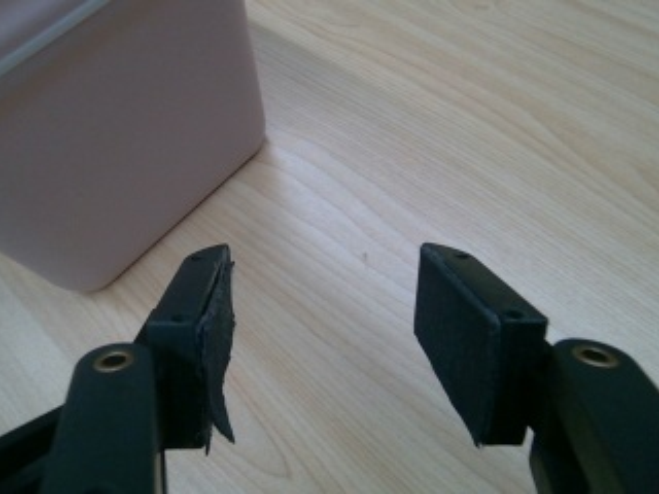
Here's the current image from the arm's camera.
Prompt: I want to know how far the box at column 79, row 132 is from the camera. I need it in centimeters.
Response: approx. 15.6 centimeters

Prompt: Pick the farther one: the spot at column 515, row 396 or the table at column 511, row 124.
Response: the table at column 511, row 124

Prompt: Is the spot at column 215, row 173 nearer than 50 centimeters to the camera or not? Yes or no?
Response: yes

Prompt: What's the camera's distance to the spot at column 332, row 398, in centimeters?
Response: approx. 20.4 centimeters

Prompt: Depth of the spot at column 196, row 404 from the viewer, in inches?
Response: approx. 2.8 inches

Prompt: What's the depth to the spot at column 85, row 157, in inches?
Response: approx. 6.5 inches

